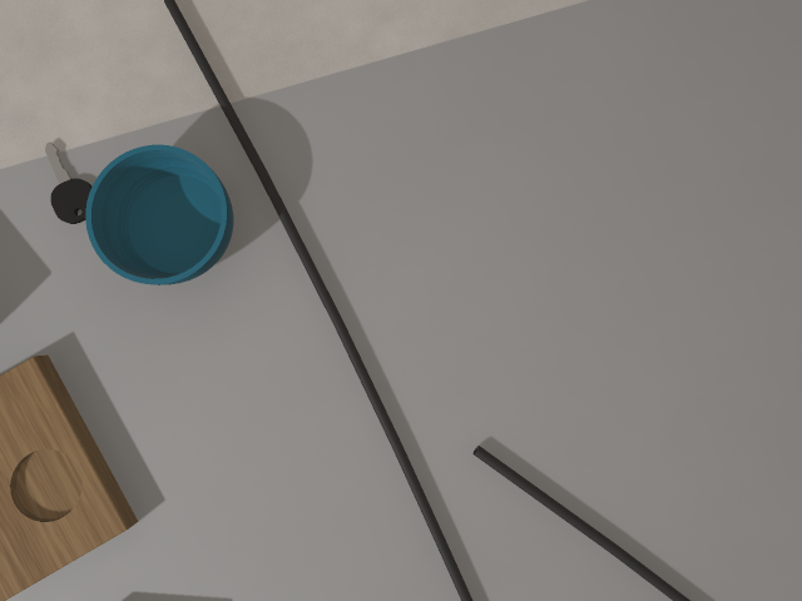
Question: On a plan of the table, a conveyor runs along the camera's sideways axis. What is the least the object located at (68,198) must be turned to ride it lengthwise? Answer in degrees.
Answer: 65°

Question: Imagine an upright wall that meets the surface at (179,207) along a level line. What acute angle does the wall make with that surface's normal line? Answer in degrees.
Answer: 0°

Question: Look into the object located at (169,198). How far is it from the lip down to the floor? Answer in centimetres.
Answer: 2.4 centimetres

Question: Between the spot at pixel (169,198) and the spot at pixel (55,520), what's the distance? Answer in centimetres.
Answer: 16.5 centimetres

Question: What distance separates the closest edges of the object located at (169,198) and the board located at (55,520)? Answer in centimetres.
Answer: 6.1 centimetres

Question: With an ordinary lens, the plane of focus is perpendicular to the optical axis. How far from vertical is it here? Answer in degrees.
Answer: 87°

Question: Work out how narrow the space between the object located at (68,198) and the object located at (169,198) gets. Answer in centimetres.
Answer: 1.4 centimetres

